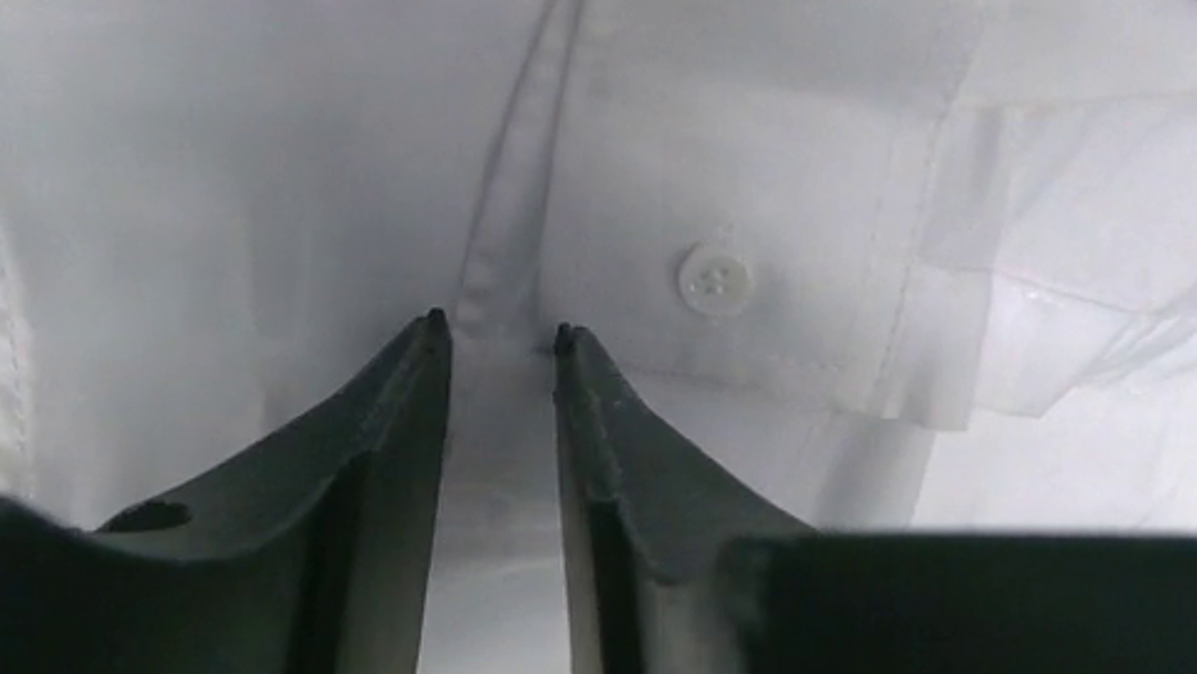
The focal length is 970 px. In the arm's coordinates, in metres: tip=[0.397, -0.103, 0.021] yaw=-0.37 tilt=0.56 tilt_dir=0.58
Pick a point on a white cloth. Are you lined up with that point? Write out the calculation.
White cloth: pixel (137, 120)
Spot straight below the gripper: (483, 313)
Gap right in the image ≈ -0.047 m
Gap up in the image ≈ 0.038 m
Image right, in the arm's axes = (cos(yaw), sin(yaw)) = (cos(-0.37), sin(-0.37)) = (0.932, -0.362)
Image up, in the arm's axes = (-sin(yaw), cos(yaw)) = (0.362, 0.932)
Move = gap right · image right + gap up · image up = -0.047 · (0.932, -0.362) + 0.038 · (0.362, 0.932) = (-0.030, 0.052) m
New position = tip + move = (0.397, -0.103) + (-0.030, 0.052) = (0.367, -0.051) m
Distance to move = √((-0.030)² + 0.052²) = 0.060 m
Lined up (within 0.02 m)? 0.060 ≥ 0.02, so no
